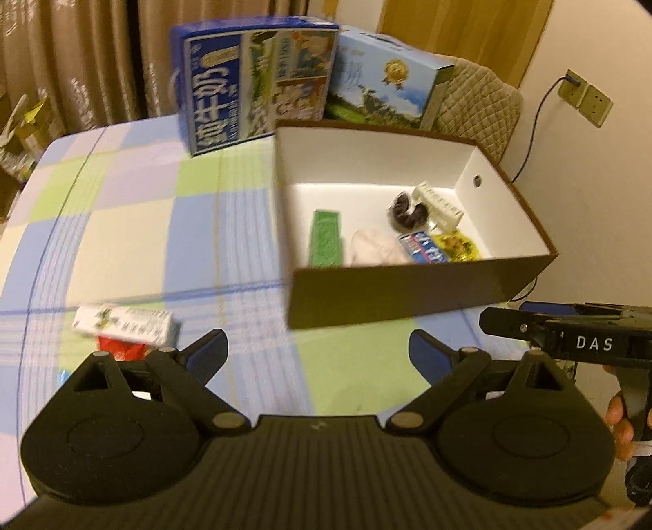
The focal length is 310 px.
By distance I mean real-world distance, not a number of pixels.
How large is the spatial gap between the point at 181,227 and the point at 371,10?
0.64 metres

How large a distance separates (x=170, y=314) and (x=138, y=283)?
0.261 feet

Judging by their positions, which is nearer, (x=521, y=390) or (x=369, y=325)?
(x=521, y=390)

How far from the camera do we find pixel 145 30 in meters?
0.87

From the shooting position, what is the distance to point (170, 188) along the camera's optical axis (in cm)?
42.4

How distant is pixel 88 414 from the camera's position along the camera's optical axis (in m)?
0.05

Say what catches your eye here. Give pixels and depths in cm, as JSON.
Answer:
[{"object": "yellow snack bag", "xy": [456, 244], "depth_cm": 42.3}, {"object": "white-and-red packet", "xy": [123, 328], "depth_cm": 26.5}, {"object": "white strip pack", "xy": [438, 200], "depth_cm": 43.9}, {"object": "green packet", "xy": [324, 239], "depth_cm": 33.7}, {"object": "blue packet", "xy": [424, 251], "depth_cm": 38.7}]

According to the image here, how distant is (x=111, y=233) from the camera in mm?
355

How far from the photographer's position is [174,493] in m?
0.04

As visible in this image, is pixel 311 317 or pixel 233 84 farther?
pixel 233 84

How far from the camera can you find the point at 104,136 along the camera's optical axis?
0.48 meters

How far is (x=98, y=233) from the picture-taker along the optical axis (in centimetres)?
35.1

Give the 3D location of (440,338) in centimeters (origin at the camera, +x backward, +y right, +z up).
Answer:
(-35.2, 14.2, -9.1)

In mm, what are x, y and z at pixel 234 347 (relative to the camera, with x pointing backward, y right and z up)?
(-306, -97, -88)

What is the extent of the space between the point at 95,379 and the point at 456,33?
85.6 centimetres

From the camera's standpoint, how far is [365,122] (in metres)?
0.57

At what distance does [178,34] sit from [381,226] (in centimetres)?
42.3

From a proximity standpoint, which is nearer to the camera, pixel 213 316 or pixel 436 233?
pixel 213 316
